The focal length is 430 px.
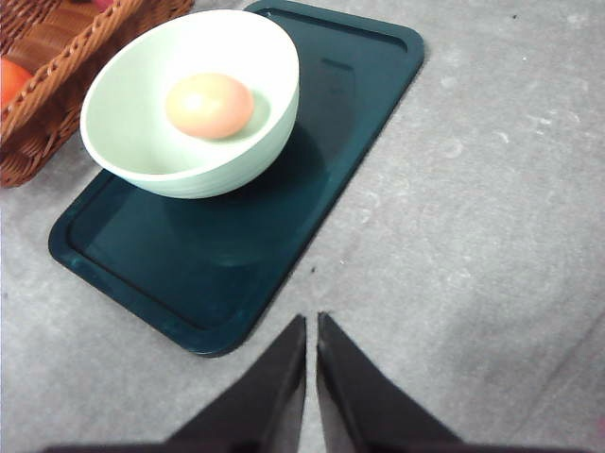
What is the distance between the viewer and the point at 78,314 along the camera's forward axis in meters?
0.263

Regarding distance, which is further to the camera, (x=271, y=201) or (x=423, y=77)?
(x=423, y=77)

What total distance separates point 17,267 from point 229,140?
0.543 feet

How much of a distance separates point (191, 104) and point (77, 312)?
0.147 meters

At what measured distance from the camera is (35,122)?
287 millimetres

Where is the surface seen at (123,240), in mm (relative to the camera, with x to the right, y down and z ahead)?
(-122, 10, 279)

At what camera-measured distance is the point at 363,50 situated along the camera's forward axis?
1.042 ft

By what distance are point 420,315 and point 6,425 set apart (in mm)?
239

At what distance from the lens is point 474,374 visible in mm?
208

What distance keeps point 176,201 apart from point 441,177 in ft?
0.566

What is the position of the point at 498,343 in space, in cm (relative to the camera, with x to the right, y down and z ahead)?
(9.3, 5.8, 21.3)

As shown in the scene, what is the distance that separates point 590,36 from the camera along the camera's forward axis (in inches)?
11.43

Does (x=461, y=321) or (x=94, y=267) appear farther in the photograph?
(x=94, y=267)

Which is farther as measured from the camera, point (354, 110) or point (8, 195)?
point (8, 195)

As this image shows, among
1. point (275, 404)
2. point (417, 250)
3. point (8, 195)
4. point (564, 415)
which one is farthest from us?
point (8, 195)

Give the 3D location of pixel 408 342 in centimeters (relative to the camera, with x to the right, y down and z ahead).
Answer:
(5.1, 6.0, 22.1)

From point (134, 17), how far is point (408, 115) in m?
0.216

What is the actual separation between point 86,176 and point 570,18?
1.196ft

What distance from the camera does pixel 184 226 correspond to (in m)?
0.276

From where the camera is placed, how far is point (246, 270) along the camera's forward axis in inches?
9.93

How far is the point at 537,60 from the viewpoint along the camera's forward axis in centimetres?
28.9

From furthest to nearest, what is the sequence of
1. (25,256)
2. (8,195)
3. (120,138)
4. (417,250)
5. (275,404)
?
(8,195) → (25,256) → (120,138) → (417,250) → (275,404)

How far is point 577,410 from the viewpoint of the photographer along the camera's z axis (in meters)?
0.194
